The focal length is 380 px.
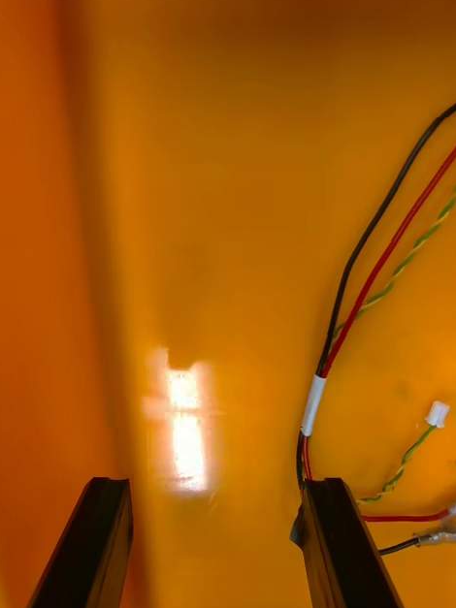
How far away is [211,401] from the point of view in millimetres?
143

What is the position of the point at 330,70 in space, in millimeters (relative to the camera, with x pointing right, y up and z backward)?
(29, 67, -110)

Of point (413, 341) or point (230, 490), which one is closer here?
point (413, 341)

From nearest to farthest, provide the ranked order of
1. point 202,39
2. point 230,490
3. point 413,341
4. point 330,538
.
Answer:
point 330,538
point 202,39
point 413,341
point 230,490

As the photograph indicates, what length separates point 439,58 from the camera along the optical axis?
10.8 centimetres

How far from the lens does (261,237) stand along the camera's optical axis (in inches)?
4.91

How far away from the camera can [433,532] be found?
15.6cm

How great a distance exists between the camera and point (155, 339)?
5.36 inches

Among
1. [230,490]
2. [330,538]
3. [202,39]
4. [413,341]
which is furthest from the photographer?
[230,490]

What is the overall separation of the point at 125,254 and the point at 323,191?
67mm

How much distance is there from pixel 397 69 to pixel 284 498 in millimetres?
155

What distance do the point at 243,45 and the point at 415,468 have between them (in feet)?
0.522

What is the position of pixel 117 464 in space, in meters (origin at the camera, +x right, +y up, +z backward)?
(-0.043, -0.063, -0.148)

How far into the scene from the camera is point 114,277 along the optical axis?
130mm

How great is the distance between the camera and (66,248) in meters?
0.116

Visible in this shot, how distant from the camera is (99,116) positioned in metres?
0.115

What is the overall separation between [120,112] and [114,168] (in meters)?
0.016

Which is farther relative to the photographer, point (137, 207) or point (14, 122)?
point (137, 207)

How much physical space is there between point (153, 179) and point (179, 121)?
19 mm

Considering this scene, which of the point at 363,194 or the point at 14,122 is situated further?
the point at 363,194

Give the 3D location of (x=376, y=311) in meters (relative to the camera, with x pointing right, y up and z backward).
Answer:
(0.050, -0.003, -0.131)

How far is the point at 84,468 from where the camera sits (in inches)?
4.99

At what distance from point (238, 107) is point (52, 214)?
6.3cm
